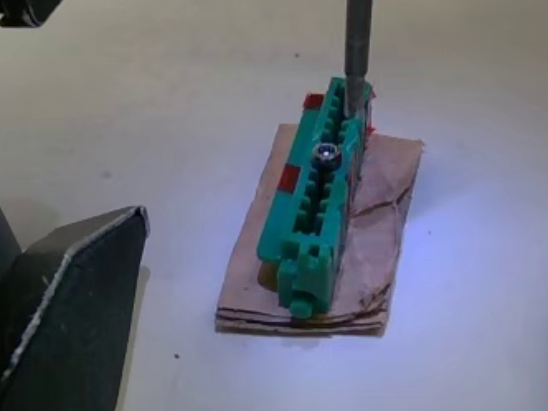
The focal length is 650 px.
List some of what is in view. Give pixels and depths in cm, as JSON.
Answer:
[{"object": "small green ribbed block", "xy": [314, 200], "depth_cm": 10.6}]

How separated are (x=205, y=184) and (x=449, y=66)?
65mm

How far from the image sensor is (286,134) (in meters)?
0.134

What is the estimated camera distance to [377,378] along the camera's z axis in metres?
0.096

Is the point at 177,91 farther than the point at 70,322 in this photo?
Yes

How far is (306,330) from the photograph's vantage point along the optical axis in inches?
4.07

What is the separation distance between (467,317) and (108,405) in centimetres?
5.5

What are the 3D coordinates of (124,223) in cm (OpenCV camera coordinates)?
(-2.0, 0.2, 9.0)

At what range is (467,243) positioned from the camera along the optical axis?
112 mm

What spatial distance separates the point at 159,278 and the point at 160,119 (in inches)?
1.73

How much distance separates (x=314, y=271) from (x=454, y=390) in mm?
26

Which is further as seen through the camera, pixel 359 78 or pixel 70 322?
pixel 359 78

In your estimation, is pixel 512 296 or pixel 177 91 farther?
pixel 177 91

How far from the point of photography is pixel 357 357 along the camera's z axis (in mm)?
99

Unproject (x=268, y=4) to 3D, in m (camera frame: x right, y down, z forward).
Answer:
(-0.002, -0.055, 0.177)

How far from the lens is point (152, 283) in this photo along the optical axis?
11.2 centimetres

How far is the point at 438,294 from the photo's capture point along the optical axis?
105mm

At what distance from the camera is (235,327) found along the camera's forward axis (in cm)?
10.4
